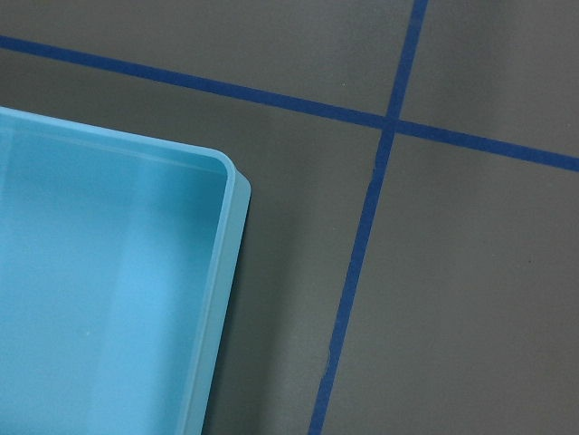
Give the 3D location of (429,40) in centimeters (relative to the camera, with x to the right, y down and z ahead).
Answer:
(11.0, -13.8, 32.8)

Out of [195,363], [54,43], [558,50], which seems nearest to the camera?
[195,363]

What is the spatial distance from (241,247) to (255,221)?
0.081ft

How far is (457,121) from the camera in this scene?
328 mm

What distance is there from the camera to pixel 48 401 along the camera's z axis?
35.9 cm

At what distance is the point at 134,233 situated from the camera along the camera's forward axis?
349 millimetres

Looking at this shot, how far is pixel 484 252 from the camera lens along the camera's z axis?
329 mm

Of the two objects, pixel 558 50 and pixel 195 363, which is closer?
pixel 195 363

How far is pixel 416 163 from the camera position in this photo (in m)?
0.33

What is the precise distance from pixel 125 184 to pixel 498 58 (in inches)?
12.41

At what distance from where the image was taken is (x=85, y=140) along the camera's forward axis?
348mm

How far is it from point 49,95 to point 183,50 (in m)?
0.12

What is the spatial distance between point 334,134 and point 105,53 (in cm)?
20.4

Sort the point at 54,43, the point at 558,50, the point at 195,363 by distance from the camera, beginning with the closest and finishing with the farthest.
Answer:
the point at 195,363 < the point at 558,50 < the point at 54,43

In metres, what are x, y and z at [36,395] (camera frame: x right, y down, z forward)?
(-0.219, 0.156, 0.360)

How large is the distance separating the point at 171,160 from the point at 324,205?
13.1cm

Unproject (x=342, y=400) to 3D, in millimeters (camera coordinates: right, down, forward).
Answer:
(43, 151, 342)

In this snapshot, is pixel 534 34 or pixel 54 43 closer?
pixel 534 34

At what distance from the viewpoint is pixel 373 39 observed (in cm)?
33.1

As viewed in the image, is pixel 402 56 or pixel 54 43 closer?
pixel 402 56

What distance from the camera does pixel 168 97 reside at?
34.6 centimetres

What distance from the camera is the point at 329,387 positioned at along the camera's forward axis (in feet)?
1.12

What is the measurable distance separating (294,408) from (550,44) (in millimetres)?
352
